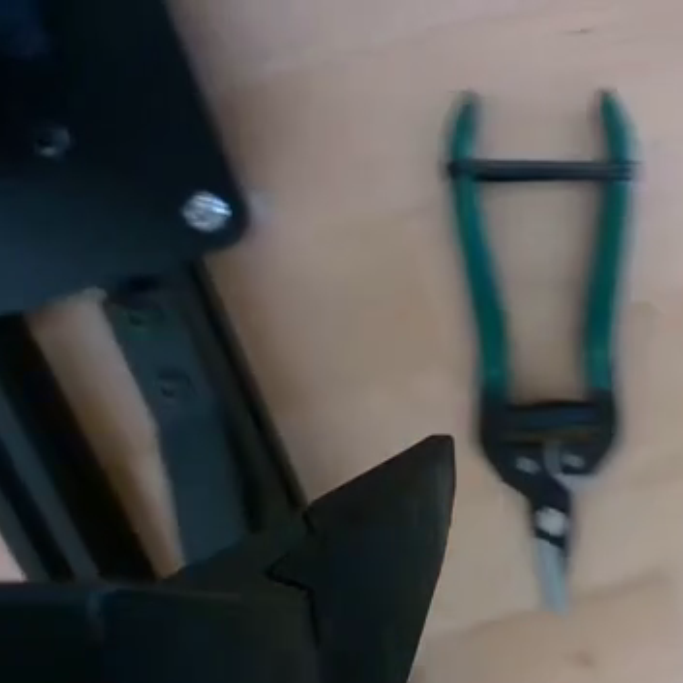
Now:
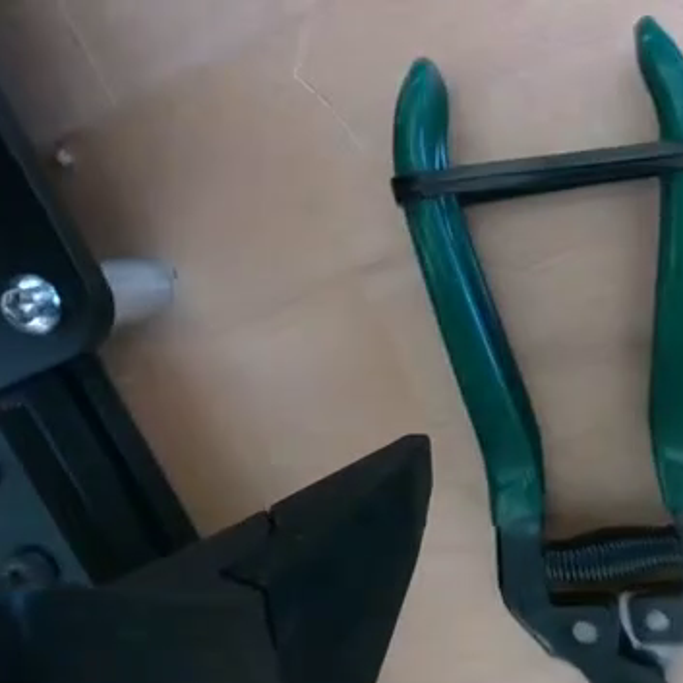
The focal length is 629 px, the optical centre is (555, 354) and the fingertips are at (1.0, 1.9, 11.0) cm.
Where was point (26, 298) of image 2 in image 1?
[200, 207]
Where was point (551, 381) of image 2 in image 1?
[517, 296]
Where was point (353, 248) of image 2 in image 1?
[398, 195]
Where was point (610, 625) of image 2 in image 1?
[544, 461]
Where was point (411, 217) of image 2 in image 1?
[454, 188]
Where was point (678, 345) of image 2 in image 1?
[603, 290]
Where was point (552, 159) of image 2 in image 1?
[540, 163]
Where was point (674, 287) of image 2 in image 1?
[605, 249]
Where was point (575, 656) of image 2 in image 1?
[518, 482]
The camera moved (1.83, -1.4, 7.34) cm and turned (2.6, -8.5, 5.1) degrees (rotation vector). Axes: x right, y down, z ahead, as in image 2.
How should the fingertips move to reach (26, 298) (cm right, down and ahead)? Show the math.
Same point in image 1: (200, 207)
Lens distortion: small
With the camera's turn undone = (200, 207) rotated by (-2.6, 8.5, -5.1) degrees = (307, 271)
Disparity in x = 307 - 26 = 281 px
Pixels from centre = 307 - 555 = -248 px
Depth = (focal length * move right - pixels from centre * move ahead) / disparity = (629 * 1.83 - (-248) * 7.34) / 281 = (1151.07 - (-1820.32)) / 281 = 2971.39 / 281 = 10.6 cm
Right of the camera: about -9.1 cm
Down from the camera: about -1.0 cm
From the fingertips = (right, down, depth) - fingertips = (-9.1, -1.0, 10.6) - (1.0, 1.9, 11.0) = (-10.1, -2.9, -0.4) cm
Between the fingers? no
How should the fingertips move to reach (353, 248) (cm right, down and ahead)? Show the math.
Same point in image 1: (398, 195)
Lens distortion: small
With the camera's turn undone = (398, 195) rotated by (-2.6, 8.5, -5.1) degrees = (484, 239)
Disparity in x = 484 - 353 = 131 px
Pixels from centre = 484 - 555 = -71 px
Depth = (focal length * move right - pixels from centre * move ahead) / disparity = (629 * 1.83 - (-71) * 7.34) / 131 = (1151.07 - (-521.14)) / 131 = 1672.21 / 131 = 12.8 cm
Right of the camera = (x - centre x) * depth / focal length = (353 - 555) * 12.8 / 629 = -4.1 cm
Down from the camera = (y - centre y) * depth / focal length = (248 - 354) * 12.8 / 629 = -2.2 cm
From the fingertips = (right, down, depth) - fingertips = (-4.1, -2.2, 12.8) - (1.0, 1.9, 11.0) = (-5.1, -4.1, 1.8) cm
Between the fingers? no
